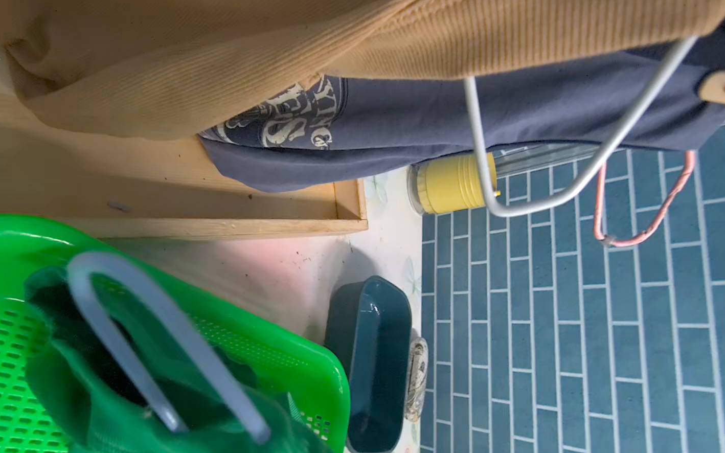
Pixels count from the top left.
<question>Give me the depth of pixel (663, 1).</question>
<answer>The camera is 98 millimetres from pixel (663, 1).</answer>
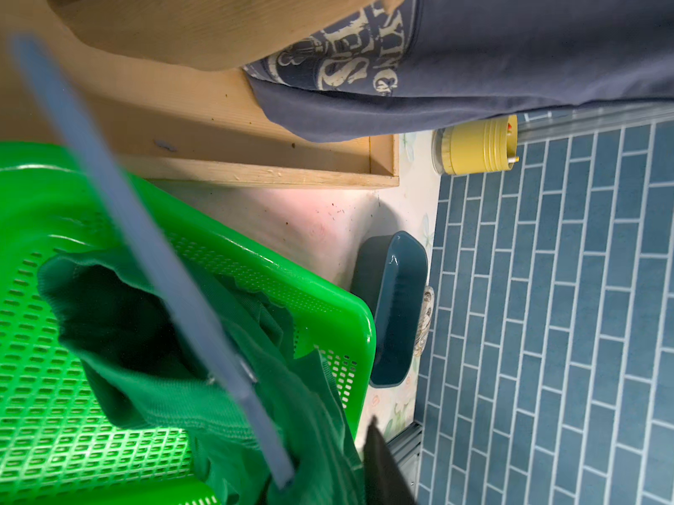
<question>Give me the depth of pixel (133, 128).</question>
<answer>The camera is 233 millimetres from pixel (133, 128).</answer>
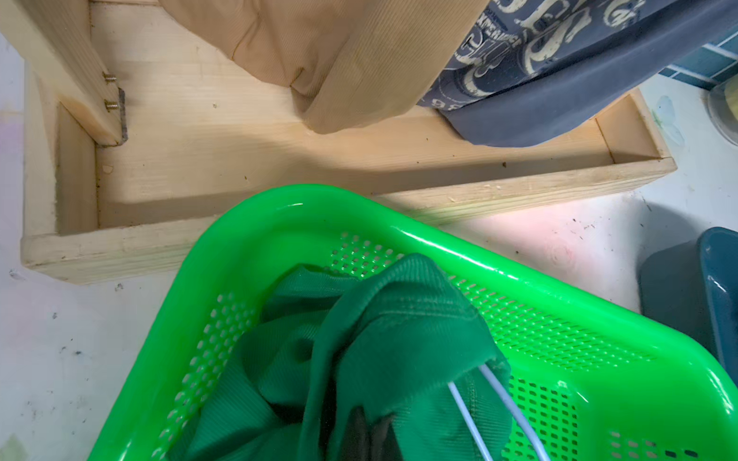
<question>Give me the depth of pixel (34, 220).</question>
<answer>The camera is 170 millimetres from pixel (34, 220).</answer>
